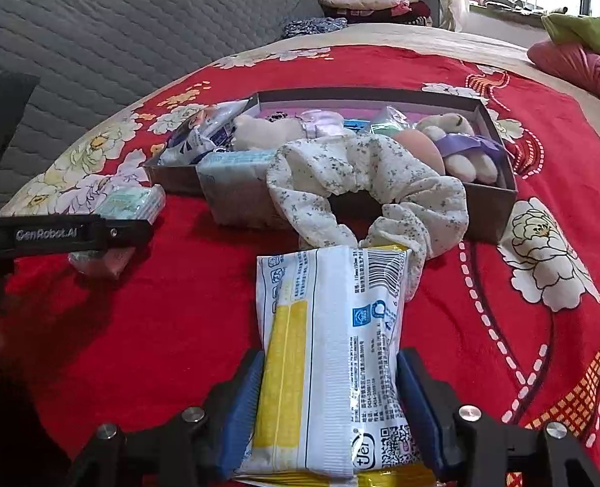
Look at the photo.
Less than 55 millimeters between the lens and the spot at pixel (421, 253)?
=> no
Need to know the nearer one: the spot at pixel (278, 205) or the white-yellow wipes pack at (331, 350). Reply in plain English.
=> Of the spot at pixel (278, 205) and the white-yellow wipes pack at (331, 350), nearest the camera position is the white-yellow wipes pack at (331, 350).
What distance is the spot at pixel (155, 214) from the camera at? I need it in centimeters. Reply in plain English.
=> Along the camera's viewing axis, the spot at pixel (155, 214) is 21.3 centimeters out.
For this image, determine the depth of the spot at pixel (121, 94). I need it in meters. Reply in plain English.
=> Along the camera's viewing axis, the spot at pixel (121, 94) is 0.617 meters out.
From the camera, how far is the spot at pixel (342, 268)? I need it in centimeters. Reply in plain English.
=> Relative to the camera, the spot at pixel (342, 268) sits at a depth of 12.4 centimeters.
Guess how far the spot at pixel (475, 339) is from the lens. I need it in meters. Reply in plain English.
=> The spot at pixel (475, 339) appears at a camera distance of 0.126 meters.
